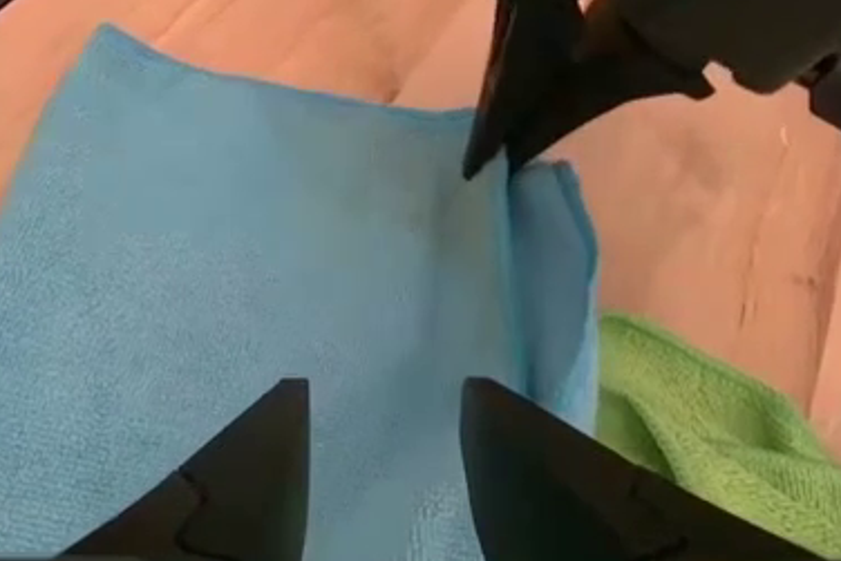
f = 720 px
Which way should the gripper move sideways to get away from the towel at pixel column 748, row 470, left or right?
Left

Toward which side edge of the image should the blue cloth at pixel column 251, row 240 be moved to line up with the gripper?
Right

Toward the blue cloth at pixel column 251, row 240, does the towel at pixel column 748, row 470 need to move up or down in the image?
Up

